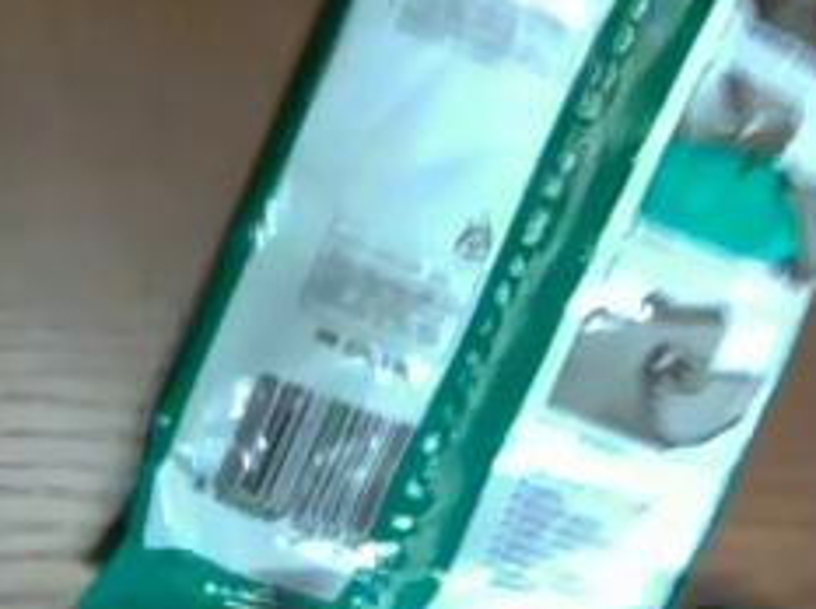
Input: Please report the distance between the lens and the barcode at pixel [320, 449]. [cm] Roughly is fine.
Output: About 26cm.
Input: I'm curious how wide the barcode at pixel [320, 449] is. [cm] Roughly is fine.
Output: About 4cm.
